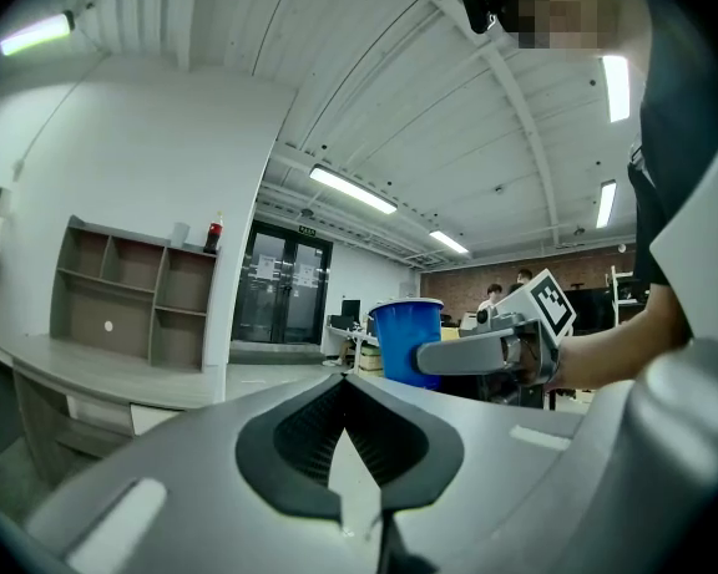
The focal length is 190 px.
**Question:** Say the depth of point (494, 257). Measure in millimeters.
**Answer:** 4187 mm

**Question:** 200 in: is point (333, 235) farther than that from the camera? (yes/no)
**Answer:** no

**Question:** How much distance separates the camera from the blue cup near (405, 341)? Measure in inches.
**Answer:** 6.2 in

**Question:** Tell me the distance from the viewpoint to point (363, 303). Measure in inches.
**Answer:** 181.2 in

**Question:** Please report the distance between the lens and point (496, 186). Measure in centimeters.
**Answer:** 211.4 cm

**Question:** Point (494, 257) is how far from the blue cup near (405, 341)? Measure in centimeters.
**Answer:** 529.7 cm

